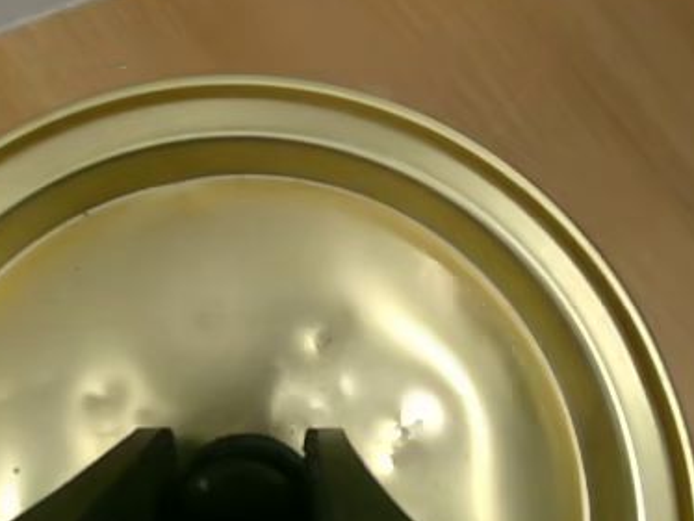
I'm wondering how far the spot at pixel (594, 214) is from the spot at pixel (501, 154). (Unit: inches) 2.0 in.
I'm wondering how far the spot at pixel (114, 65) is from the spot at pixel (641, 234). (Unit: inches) 10.2 in.
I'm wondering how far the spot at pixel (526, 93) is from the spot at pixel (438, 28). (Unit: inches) 2.2 in.
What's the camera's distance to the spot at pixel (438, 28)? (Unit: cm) 37.4 cm.
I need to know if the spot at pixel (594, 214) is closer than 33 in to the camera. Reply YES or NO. YES.
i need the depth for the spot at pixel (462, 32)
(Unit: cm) 37.6 cm.
